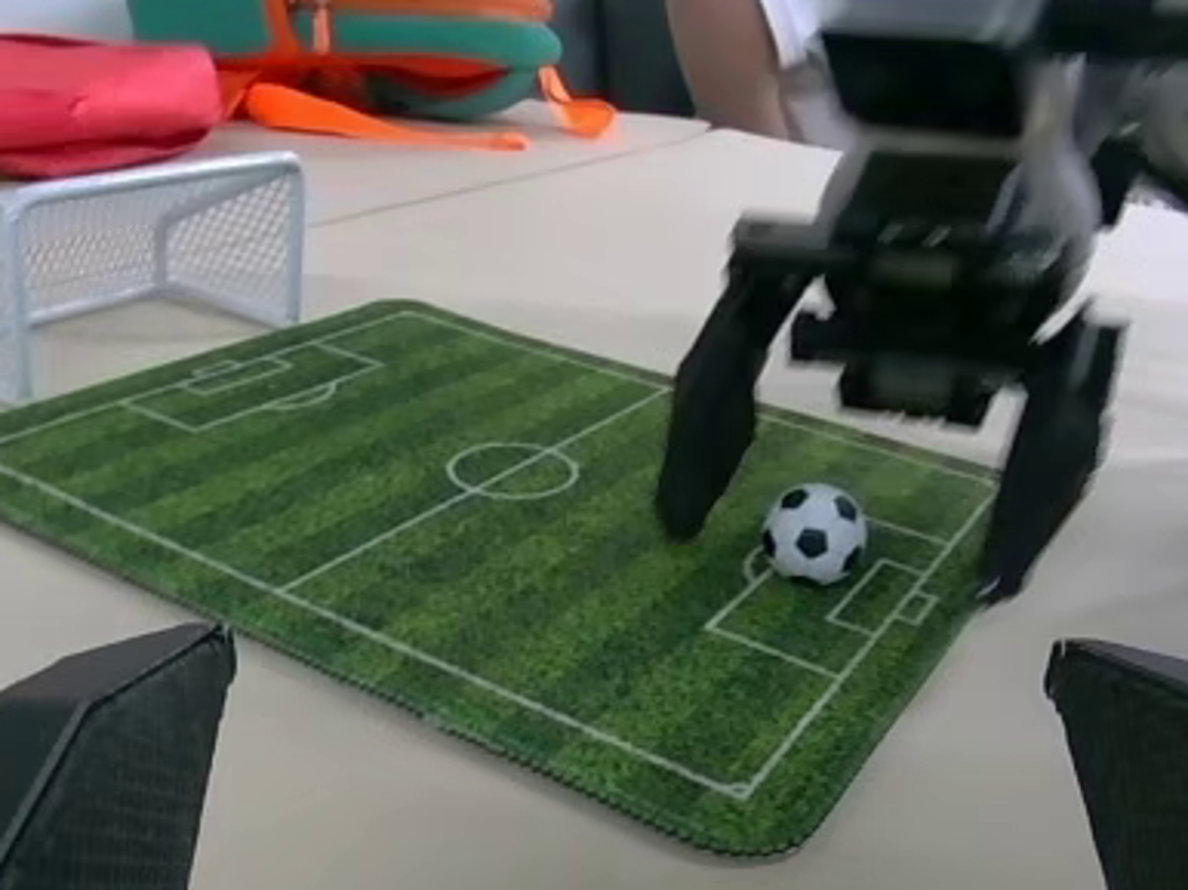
Edge to edge, the ball @ x=814, y=531 spans 2.2 cm.
From the lens, the ball @ x=814, y=531 is about 26.4 cm away.
